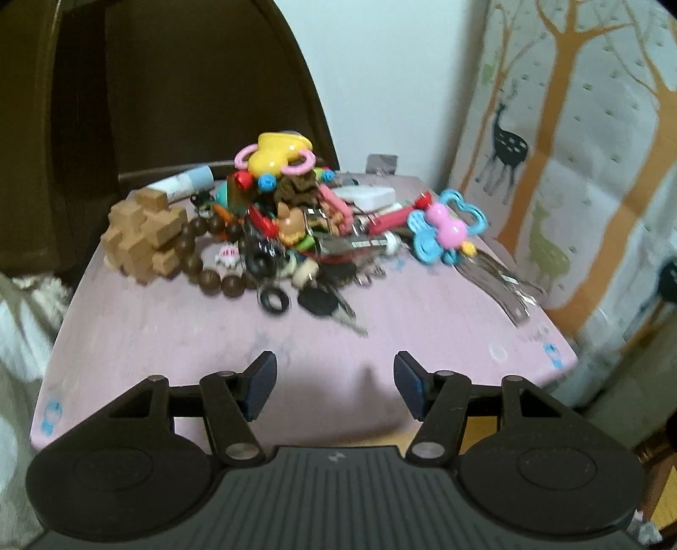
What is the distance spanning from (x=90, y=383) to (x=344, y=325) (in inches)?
7.91

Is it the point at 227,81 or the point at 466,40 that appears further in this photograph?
the point at 466,40

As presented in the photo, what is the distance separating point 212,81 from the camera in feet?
1.054

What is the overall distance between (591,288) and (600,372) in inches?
4.56

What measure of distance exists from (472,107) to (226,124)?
1.179ft

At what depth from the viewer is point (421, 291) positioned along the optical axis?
0.941ft

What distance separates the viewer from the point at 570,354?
0.242 m

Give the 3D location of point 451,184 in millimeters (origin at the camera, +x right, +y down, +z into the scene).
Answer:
(188, -159, 477)

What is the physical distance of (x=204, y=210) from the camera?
0.332 metres

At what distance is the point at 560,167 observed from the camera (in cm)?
24.0

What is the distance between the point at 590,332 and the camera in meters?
0.241

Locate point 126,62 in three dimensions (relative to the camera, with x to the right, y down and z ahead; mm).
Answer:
(-262, -275, 259)

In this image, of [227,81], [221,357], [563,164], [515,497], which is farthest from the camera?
[227,81]

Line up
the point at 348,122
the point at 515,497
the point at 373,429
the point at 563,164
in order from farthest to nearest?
the point at 348,122 → the point at 563,164 → the point at 373,429 → the point at 515,497

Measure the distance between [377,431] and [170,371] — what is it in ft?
0.471

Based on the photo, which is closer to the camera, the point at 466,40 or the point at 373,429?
the point at 373,429

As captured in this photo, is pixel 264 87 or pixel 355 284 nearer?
pixel 355 284

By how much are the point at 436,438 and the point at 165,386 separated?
78mm

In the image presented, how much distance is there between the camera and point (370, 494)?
0.047 metres

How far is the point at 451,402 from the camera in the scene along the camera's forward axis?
0.079 metres

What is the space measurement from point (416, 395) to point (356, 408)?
9.9 cm

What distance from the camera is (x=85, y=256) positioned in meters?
0.268

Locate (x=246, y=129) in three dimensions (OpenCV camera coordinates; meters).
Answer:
(-0.120, -0.205, 0.381)
